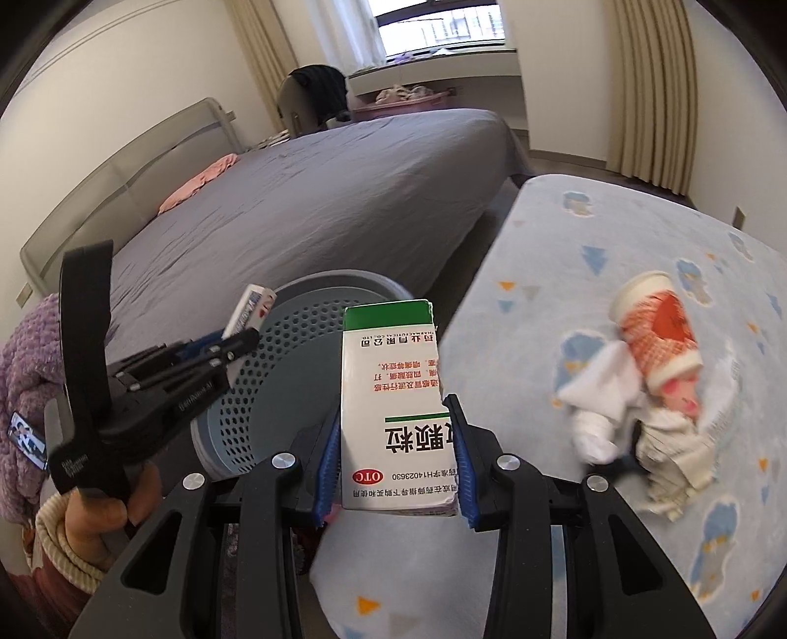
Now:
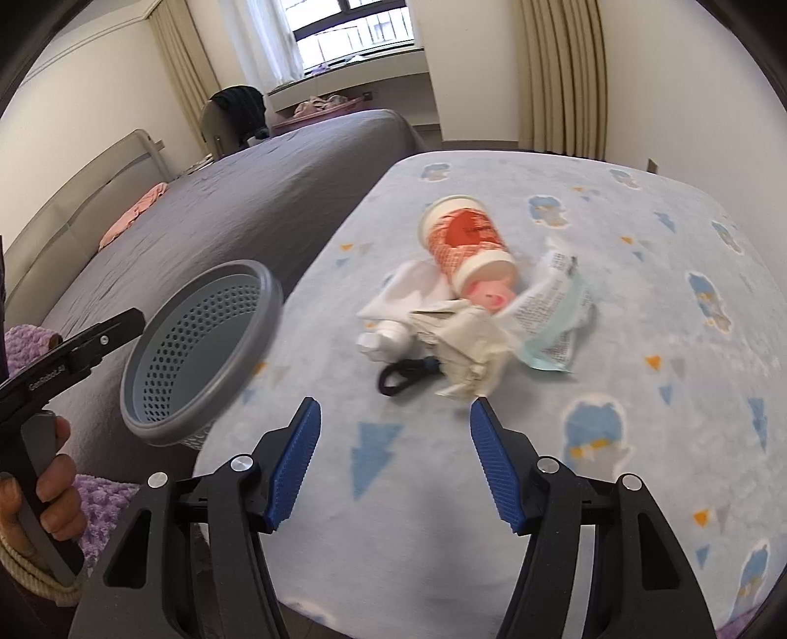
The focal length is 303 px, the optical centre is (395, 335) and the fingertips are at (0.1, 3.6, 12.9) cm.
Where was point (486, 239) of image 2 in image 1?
[687, 335]
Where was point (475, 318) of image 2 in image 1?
[705, 448]
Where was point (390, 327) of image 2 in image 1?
[598, 421]
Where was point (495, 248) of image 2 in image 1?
[695, 348]
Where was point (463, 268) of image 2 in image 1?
[670, 365]
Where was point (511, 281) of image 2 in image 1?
[696, 382]
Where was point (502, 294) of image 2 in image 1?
[693, 399]
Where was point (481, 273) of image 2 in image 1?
[682, 373]
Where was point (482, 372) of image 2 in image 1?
[692, 495]
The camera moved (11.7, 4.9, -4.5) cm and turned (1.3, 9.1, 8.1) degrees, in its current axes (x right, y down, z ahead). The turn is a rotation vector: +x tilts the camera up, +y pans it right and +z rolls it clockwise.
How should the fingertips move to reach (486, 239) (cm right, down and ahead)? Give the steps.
Same point in image 1: (687, 335)
Lens distortion: too large to triangulate
Estimated depth ~ 21.9 cm
Right of the camera ~ 7.0 cm
Down from the camera ~ -7.5 cm
Offset = (right, down, depth) - fingertips = (7.0, -7.5, 21.9) - (0.1, 3.6, 12.9) = (6.9, -11.1, 9.0) cm
Between the fingers? no
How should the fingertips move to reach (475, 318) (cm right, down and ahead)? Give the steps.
Same point in image 1: (705, 448)
Lens distortion: too large to triangulate
Estimated depth ~ 15.5 cm
Right of the camera = (x - centre x) * depth / focal length = (475 - 395) * 15.5 / 303 = 4.1 cm
Down from the camera = (y - centre y) * depth / focal length = (318 - 335) * 15.5 / 303 = -0.9 cm
Offset = (right, down, depth) - fingertips = (4.1, -0.9, 15.5) - (0.1, 3.6, 12.9) = (4.0, -4.5, 2.6) cm
Between the fingers? no
